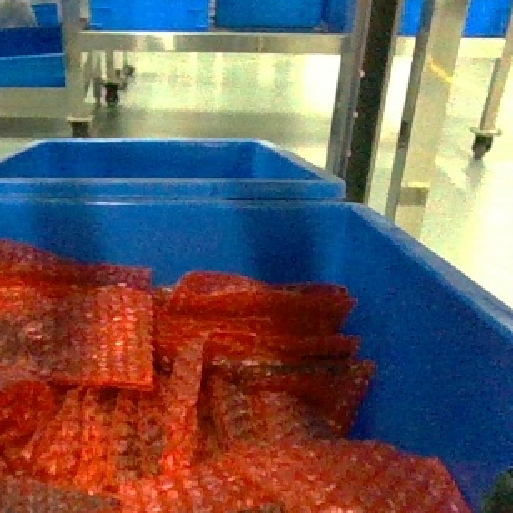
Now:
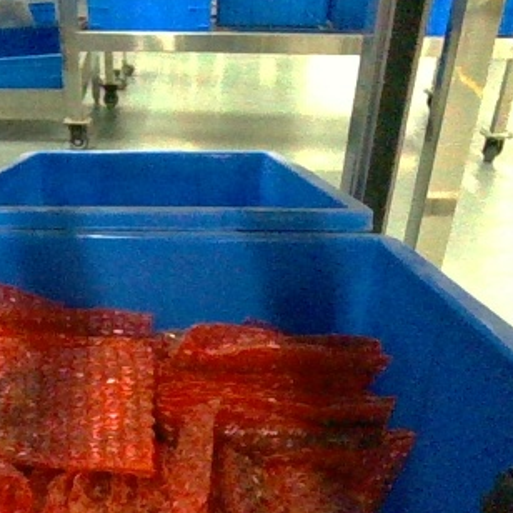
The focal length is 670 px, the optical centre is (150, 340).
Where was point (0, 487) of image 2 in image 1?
[26, 391]
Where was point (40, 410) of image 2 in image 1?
[56, 342]
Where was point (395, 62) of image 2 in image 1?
[372, 57]
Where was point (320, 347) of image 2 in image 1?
[295, 293]
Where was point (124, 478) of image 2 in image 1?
[127, 394]
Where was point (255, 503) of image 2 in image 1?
[238, 416]
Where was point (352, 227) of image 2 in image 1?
[328, 196]
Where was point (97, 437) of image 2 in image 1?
[105, 360]
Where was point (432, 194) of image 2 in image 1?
[411, 182]
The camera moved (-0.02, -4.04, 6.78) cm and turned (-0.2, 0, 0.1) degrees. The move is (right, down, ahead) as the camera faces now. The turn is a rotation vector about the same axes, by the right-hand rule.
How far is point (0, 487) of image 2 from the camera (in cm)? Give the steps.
Match in image 1: (26, 391)
Lens distortion: small
With the camera's turn undone = (26, 391) rotated by (0.2, 0, -0.1) degrees = (26, 389)
Disparity in y = 389 - 487 = -98 px
Pixels from centre = 389 - 340 = 49 px
Depth = (focal length × move down - pixels from centre × move ahead) / disparity = (670 × (-4.04) - 49 × 6.78) / (-98) = (-2706.8 - 332.22) / (-98) = -3039.02 / (-98) = 31.0 cm
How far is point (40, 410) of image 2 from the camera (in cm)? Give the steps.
Match in image 1: (56, 342)
Lens distortion: small
With the camera's turn undone = (56, 342) rotated by (0.2, 0, -0.1) degrees = (56, 340)
Disparity in y = 340 - 410 = -70 px
Pixels from centre = 340 - 340 = 0 px
Depth = (focal length × move down - pixels from centre × move ahead) / disparity = (670 × (-4.04) - 0 × 6.78) / (-70) = (-2706.8 - 0) / (-70) = -2706.8 / (-70) = 38.7 cm
